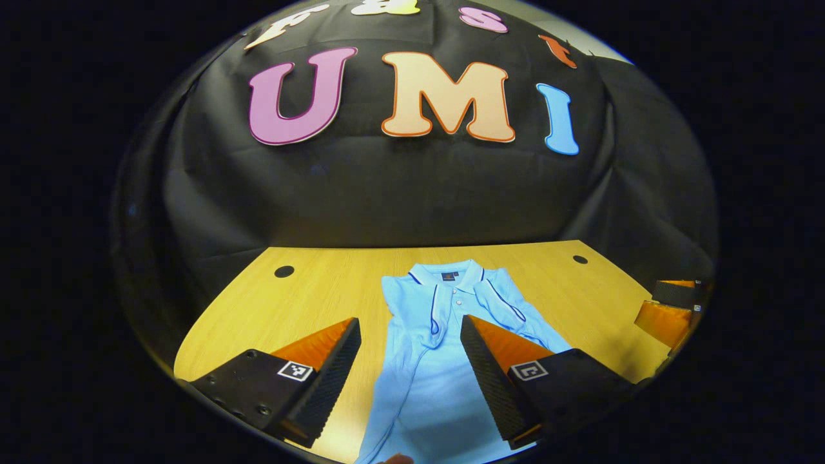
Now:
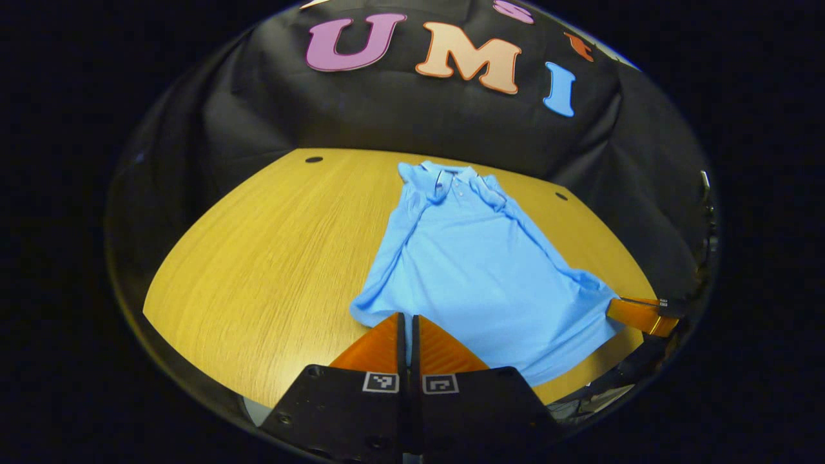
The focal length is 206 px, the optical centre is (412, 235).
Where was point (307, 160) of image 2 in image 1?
[276, 272]
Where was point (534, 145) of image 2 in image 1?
[543, 203]
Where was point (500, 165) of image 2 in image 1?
[505, 240]
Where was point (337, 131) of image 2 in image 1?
[305, 227]
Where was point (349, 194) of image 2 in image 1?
hidden
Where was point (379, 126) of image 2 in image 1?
[353, 217]
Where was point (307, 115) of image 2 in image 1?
[267, 208]
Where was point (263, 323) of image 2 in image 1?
out of view
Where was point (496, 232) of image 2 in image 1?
hidden
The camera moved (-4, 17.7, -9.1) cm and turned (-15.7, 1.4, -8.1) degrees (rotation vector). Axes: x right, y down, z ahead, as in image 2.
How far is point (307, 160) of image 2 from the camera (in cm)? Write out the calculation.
Same point in image 1: (276, 272)
Lens distortion: too large to triangulate
Depth by eye ≈ 51.7 cm
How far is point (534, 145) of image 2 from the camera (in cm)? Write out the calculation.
Same point in image 1: (543, 203)
Lens distortion: too large to triangulate
Depth by eye ≈ 58.2 cm
